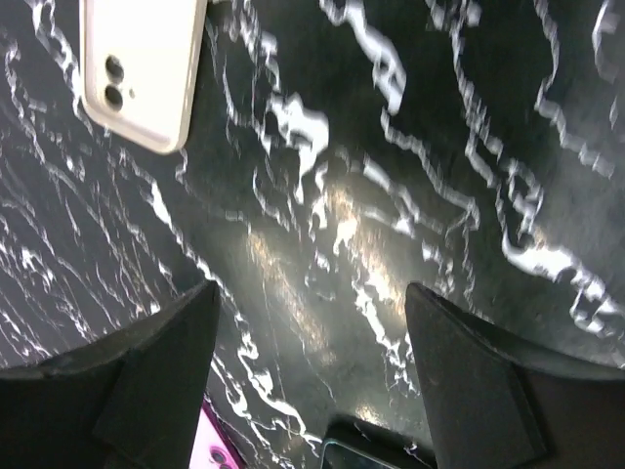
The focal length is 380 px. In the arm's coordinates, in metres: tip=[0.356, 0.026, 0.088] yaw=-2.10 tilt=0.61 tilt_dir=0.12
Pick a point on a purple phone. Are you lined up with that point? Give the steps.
Purple phone: pixel (213, 451)
Going straight down, the gripper lands at: (366, 223)
Gap right in the image ≈ -0.135 m
Gap up in the image ≈ -0.244 m
Image right, in the arm's axes = (cos(yaw), sin(yaw)) = (cos(-2.10), sin(-2.10)) = (-0.505, -0.863)
Image up, in the arm's axes = (-sin(yaw), cos(yaw)) = (0.863, -0.505)
Move = gap right × image right + gap up × image up = -0.135 × (-0.505, -0.863) + (-0.244) × (0.863, -0.505) = (-0.142, 0.240) m
Target = tip + move = (0.356, 0.026) + (-0.142, 0.240) = (0.214, 0.266) m
Distance to move = √((-0.142)² + 0.240²) = 0.279 m
Lined up (within 0.02 m)? 0.279 ≥ 0.02, so no
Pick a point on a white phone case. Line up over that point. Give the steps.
White phone case: pixel (140, 44)
Going straight down, the gripper lands at: (366, 223)
Gap right in the image ≈ -0.138 m
Gap up in the image ≈ 0.095 m
Image right, in the arm's axes = (cos(yaw), sin(yaw)) = (cos(-2.10), sin(-2.10)) = (-0.505, -0.863)
Image up, in the arm's axes = (-sin(yaw), cos(yaw)) = (0.863, -0.505)
Move = gap right × image right + gap up × image up = -0.138 × (-0.505, -0.863) + 0.095 × (0.863, -0.505) = (0.152, 0.071) m
Target = tip + move = (0.356, 0.026) + (0.152, 0.071) = (0.508, 0.097) m
Distance to move = √(0.152² + 0.071²) = 0.168 m
Already lined up (within 0.02 m)? 0.168 ≥ 0.02, so no
